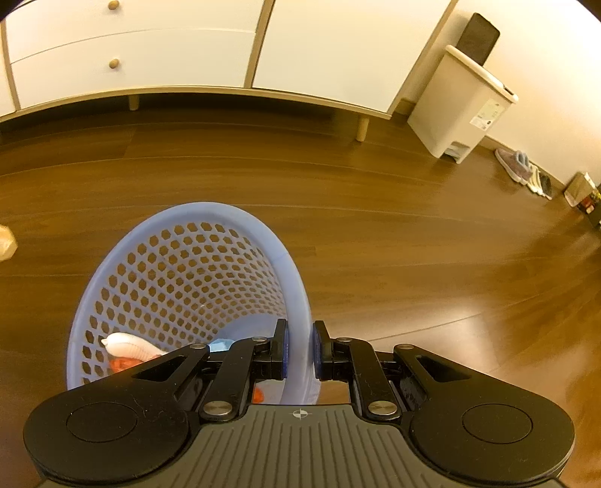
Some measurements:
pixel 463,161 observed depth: 99cm
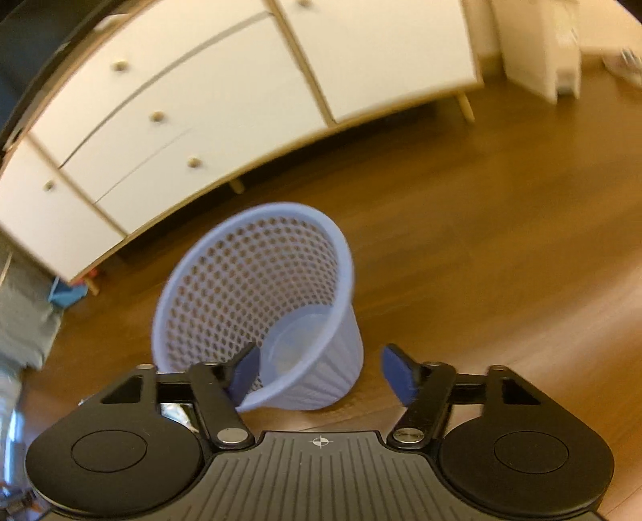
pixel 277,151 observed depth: 64cm
